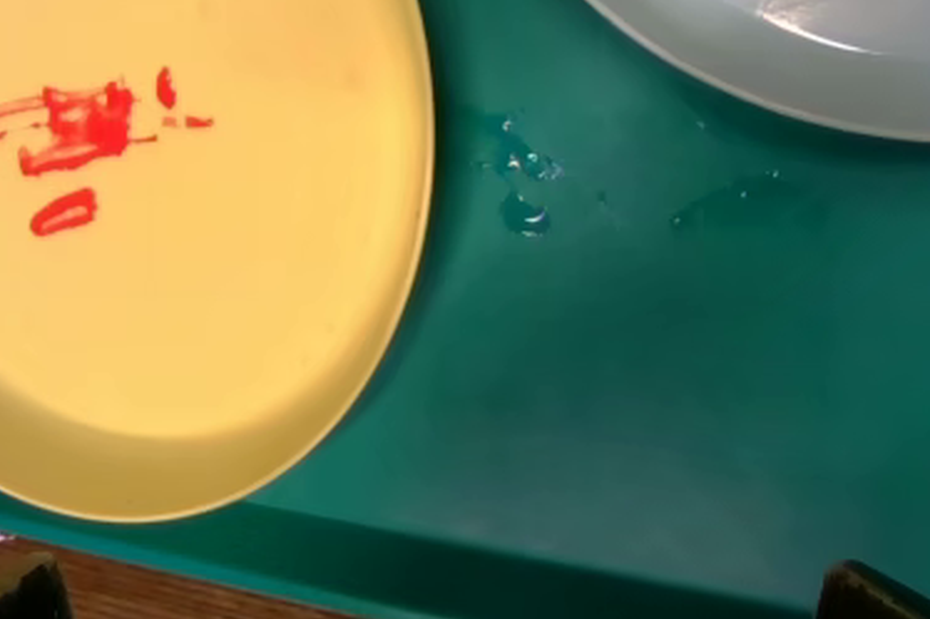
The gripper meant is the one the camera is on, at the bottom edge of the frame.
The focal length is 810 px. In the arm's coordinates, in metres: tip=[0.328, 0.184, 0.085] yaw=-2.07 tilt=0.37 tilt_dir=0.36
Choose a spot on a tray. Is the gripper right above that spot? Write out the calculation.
Tray: pixel (789, 346)
Going straight down, the gripper lands at: (556, 389)
Offset right in the picture ≈ 0.048 m
Offset up in the picture ≈ 0.014 m
Picture right, in the arm's axes = (cos(yaw), sin(yaw)) = (cos(-2.07), sin(-2.07)) = (-0.479, -0.878)
Picture up, in the arm's axes = (-sin(yaw), cos(yaw)) = (0.878, -0.479)
Move = offset right × picture right + offset up × picture up = 0.048 × (-0.479, -0.878) + 0.014 × (0.878, -0.479) = (-0.011, -0.049) m
Goal = tip + move = (0.328, 0.184) + (-0.011, -0.049) = (0.317, 0.135) m
Distance to move = √((-0.011)² + (-0.049)²) = 0.050 m
Lined up (within 0.02 m)? 0.050 ≥ 0.02, so no
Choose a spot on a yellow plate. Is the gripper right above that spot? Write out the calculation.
Yellow plate: pixel (100, 108)
Going straight down, the gripper lands at: (556, 389)
Offset right in the picture ≈ -0.116 m
Offset up in the picture ≈ 0.062 m
Picture right, in the arm's axes = (cos(yaw), sin(yaw)) = (cos(-2.07), sin(-2.07)) = (-0.479, -0.878)
Picture up, in the arm's axes = (-sin(yaw), cos(yaw)) = (0.878, -0.479)
Move = offset right × picture right + offset up × picture up = -0.116 × (-0.479, -0.878) + 0.062 × (0.878, -0.479) = (0.110, 0.072) m
Goal = tip + move = (0.328, 0.184) + (0.110, 0.072) = (0.438, 0.256) m
Distance to move = √(0.110² + 0.072²) = 0.131 m
Lined up (within 0.02 m)? 0.131 ≥ 0.02, so no
